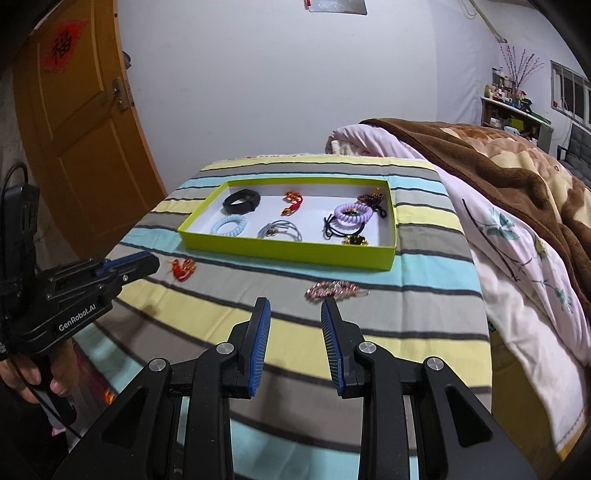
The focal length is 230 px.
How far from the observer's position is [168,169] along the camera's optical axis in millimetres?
1285

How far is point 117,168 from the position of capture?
0.863 metres

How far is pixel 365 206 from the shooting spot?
0.993ft

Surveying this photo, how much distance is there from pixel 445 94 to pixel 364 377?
2.120 m

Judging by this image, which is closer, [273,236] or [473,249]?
[273,236]

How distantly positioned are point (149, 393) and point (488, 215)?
0.522 meters

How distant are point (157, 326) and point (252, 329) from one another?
189mm

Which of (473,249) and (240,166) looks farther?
(240,166)

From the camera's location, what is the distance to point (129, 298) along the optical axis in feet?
0.823

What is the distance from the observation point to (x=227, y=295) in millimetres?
238

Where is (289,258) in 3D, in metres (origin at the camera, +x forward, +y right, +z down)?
(0.258, -0.005, 0.012)

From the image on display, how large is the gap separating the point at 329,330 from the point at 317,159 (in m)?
0.455

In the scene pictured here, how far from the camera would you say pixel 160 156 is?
3.974 feet

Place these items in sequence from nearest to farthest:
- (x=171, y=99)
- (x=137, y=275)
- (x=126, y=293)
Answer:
1. (x=137, y=275)
2. (x=126, y=293)
3. (x=171, y=99)

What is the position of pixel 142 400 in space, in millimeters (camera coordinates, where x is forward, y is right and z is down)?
(51, -51, 52)

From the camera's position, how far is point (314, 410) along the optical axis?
139 millimetres

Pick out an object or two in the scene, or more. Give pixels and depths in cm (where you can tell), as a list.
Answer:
- lime-green tray [288, 254]: 25.2 cm
- pink bead bracelet [332, 288]
- red-orange ornament [181, 268]: 27.5 cm
- orange door [74, 122]

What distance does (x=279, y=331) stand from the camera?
0.198 metres
